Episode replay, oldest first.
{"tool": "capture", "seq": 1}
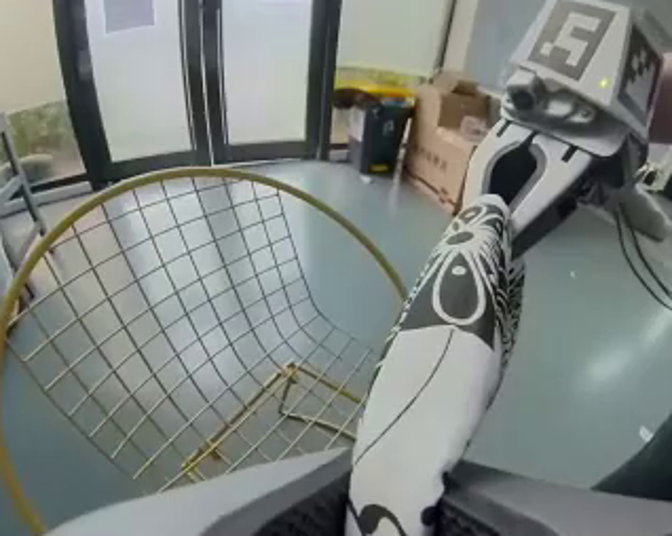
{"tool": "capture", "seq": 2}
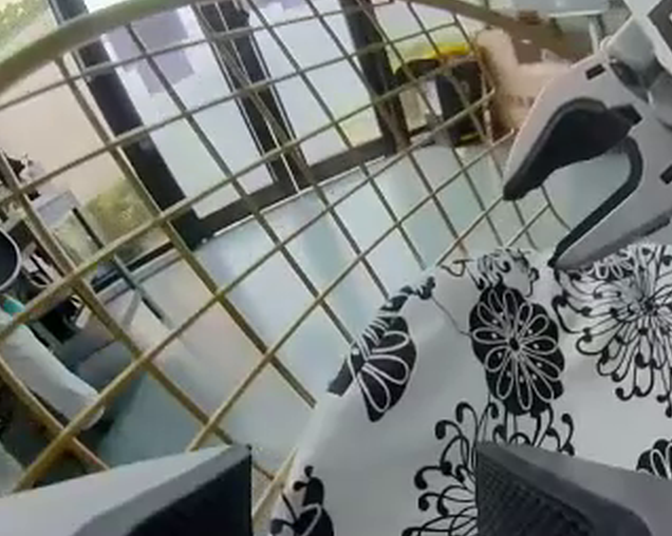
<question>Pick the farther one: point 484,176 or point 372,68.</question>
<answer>point 372,68</answer>
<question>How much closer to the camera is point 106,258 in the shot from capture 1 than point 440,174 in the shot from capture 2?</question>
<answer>0.9 feet</answer>
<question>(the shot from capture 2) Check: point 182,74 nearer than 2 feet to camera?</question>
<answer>no</answer>
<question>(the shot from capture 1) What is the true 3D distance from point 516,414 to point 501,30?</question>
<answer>8.5 feet</answer>
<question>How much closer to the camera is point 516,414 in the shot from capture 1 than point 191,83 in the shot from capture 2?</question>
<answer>2.8 feet</answer>
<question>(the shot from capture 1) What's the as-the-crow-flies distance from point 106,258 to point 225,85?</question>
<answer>4.4 feet</answer>
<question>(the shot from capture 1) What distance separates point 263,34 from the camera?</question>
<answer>6.1 feet</answer>
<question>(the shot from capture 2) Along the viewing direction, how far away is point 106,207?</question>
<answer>6.4 feet</answer>
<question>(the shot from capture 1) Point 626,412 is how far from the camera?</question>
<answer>2.9 feet</answer>
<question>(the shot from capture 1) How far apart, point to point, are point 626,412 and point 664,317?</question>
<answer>3.2 feet</answer>
